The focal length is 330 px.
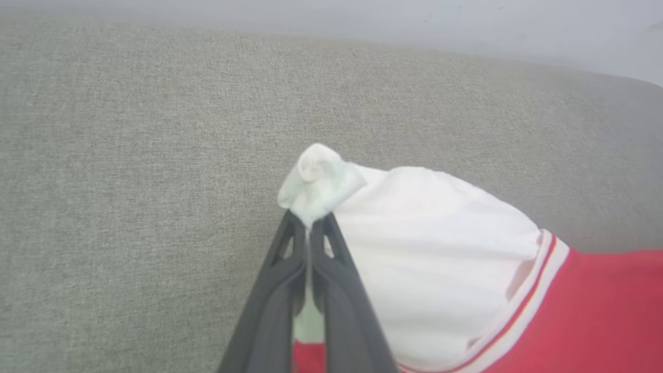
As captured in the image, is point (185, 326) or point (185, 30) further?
point (185, 30)

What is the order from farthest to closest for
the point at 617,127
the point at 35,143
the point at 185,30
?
the point at 617,127
the point at 185,30
the point at 35,143

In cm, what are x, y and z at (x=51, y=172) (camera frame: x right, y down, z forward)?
(-16.5, -0.9, 18.5)

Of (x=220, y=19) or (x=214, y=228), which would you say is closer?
(x=214, y=228)

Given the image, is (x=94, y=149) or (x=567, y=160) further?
(x=567, y=160)

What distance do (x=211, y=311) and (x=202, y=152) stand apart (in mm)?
103

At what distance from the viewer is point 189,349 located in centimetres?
16.3

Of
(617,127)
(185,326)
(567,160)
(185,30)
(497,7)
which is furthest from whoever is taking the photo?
(497,7)

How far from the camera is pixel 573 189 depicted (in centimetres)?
30.6

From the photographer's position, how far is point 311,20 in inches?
17.58

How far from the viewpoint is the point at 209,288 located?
0.179 meters

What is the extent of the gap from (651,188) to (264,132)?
0.404 meters

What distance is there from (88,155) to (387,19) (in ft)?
1.361

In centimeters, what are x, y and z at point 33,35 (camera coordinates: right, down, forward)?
(-22.7, -11.5, 23.5)

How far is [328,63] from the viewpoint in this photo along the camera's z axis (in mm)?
304

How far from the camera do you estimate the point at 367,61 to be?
320mm

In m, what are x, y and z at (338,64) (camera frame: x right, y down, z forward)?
(0.007, -0.113, 0.306)

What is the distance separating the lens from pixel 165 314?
167mm

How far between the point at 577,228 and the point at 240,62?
1.047 feet

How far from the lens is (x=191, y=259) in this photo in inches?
7.24

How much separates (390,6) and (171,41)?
307 millimetres

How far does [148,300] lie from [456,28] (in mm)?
532

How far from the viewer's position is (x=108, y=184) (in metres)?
0.191
